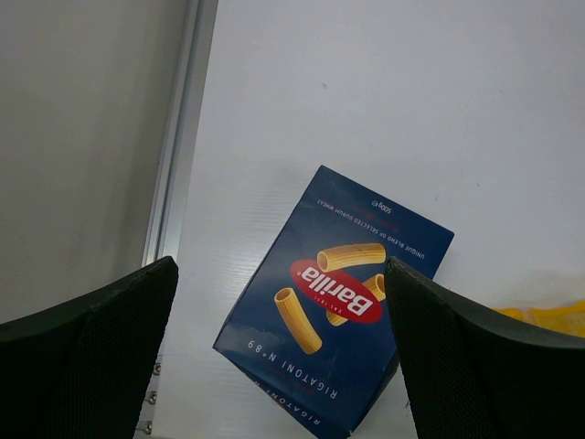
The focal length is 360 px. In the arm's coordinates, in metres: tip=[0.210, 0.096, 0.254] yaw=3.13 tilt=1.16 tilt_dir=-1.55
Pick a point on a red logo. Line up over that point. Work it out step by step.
Red logo: pixel (334, 290)
Spot straight below the gripper: (300, 296)
Offset right in the image ≈ 0.029 m
Offset up in the image ≈ 0.005 m
Image right, in the arm's axes = (cos(yaw), sin(yaw)) = (cos(3.13), sin(3.13)) = (-1.000, 0.012)
Image up, in the arm's axes = (-sin(yaw), cos(yaw)) = (-0.012, -1.000)
Move = offset right · image right + offset up · image up = 0.029 · (-1.000, 0.012) + 0.005 · (-0.012, -1.000) = (-0.029, -0.005) m
Goal = tip + move = (0.210, 0.096) + (-0.029, -0.005) = (0.181, 0.091) m
Distance to move = √((-0.029)² + (-0.005)²) = 0.029 m
Lined up before the move (within 0.02 m)? 0.029 ≥ 0.02, so no
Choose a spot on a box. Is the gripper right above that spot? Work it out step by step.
Box: pixel (307, 329)
Spot straight below the gripper: (300, 296)
Offset right in the image ≈ 0.005 m
Offset up in the image ≈ -0.028 m
Image right, in the arm's axes = (cos(yaw), sin(yaw)) = (cos(3.13), sin(3.13)) = (-1.000, 0.012)
Image up, in the arm's axes = (-sin(yaw), cos(yaw)) = (-0.012, -1.000)
Move = offset right · image right + offset up · image up = 0.005 · (-1.000, 0.012) + (-0.028) · (-0.012, -1.000) = (-0.005, 0.028) m
Goal = tip + move = (0.210, 0.096) + (-0.005, 0.028) = (0.205, 0.124) m
Distance to move = √((-0.005)² + 0.028²) = 0.028 m
Lined up (within 0.02 m)? 0.028 ≥ 0.02, so no
